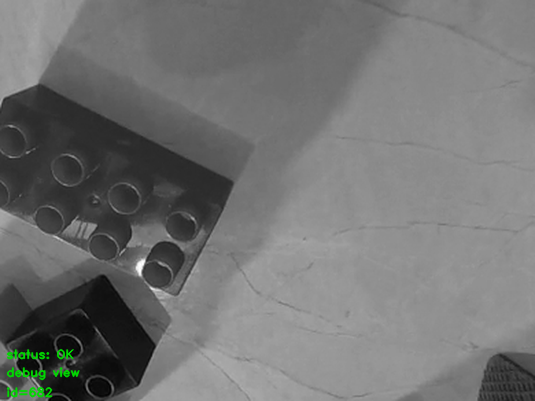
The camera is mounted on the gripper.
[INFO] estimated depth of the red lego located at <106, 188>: 14 cm
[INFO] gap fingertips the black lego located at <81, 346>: 8 cm
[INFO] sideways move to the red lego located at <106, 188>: left 3 cm
